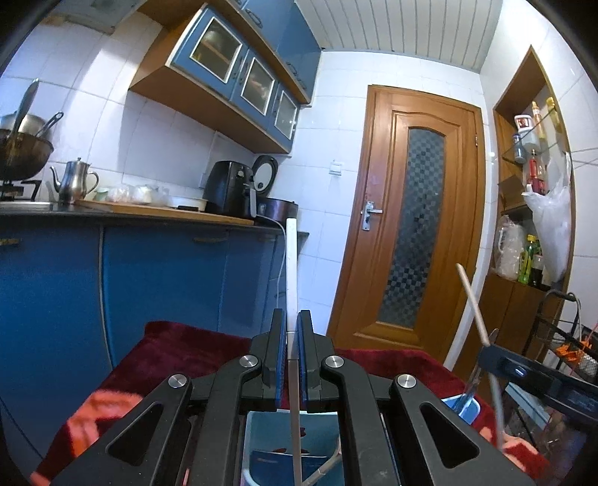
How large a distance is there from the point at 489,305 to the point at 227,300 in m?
1.313

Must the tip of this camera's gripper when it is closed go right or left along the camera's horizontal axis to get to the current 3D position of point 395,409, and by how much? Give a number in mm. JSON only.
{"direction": "right", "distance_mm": 34}

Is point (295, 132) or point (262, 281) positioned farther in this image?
point (295, 132)

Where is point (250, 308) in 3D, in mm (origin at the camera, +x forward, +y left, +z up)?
(1063, 209, -254)

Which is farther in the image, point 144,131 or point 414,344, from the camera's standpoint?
point 414,344

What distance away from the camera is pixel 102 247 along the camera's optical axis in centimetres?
37.4

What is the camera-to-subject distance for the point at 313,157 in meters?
1.488

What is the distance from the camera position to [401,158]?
125.3 cm

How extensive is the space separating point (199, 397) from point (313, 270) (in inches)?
58.09

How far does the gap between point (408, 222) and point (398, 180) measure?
0.275 m

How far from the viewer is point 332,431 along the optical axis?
121 millimetres

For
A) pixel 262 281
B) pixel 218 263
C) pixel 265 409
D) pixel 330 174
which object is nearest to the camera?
pixel 265 409

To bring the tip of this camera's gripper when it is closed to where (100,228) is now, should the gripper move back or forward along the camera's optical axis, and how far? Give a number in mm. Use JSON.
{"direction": "forward", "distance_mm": 229}

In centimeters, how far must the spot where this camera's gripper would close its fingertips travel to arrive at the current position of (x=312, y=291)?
142.8

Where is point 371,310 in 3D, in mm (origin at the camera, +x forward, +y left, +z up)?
(1374, -488, -352)

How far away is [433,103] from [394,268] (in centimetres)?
121.4

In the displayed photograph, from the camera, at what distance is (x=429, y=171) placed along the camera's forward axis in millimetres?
1201

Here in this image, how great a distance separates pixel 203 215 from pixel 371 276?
1.070 m

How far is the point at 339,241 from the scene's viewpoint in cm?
145.8

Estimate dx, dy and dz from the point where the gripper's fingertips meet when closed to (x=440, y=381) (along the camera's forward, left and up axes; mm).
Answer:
(184, -269, -197)

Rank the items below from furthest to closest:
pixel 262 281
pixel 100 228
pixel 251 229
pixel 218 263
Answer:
pixel 262 281, pixel 251 229, pixel 218 263, pixel 100 228

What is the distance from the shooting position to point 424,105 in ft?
3.785

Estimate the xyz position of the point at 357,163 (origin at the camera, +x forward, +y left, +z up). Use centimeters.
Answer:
(138.2, -41.0, 60.1)

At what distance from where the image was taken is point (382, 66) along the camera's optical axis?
1235mm

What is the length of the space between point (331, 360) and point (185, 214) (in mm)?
603

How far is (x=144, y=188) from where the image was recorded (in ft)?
2.376

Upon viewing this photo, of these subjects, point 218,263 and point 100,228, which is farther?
point 218,263
